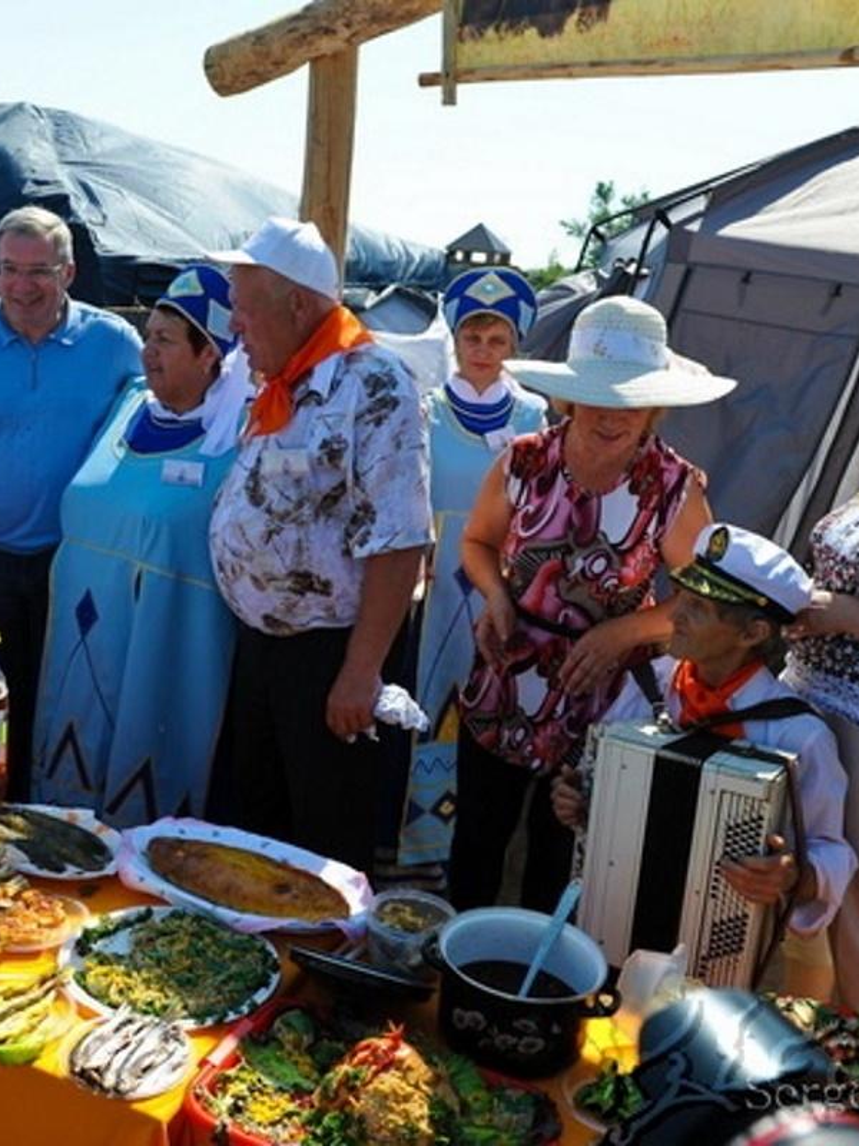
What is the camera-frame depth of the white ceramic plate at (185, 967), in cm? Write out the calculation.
Edge pixels: (65, 945), (277, 987)
Real size parallel to the image plane: about 36.9 cm
Size in pixels = sqrt((277 - 65)^2 + (987 - 945)^2) = 216 px
Focal length: about 1170 px
Depth = focal length * real size / size in pixels = 1170 * 36.9 / 216 = 199.9 cm
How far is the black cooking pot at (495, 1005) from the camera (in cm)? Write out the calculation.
Edge pixels: (436, 997), (615, 998)
Real size parallel to the image plane: about 27.8 cm
Size in pixels = sqrt((615 - 436)^2 + (998 - 997)^2) = 179 px
Depth = focal length * real size / size in pixels = 1170 * 27.8 / 179 = 181.7 cm
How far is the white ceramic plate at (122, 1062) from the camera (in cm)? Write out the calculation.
Edge pixels: (66, 1057), (191, 1057)
Real size parallel to the image plane: about 18.6 cm
Size in pixels = 191 - 66 = 125 px
Depth = focal length * real size / size in pixels = 1170 * 18.6 / 125 = 174.1 cm
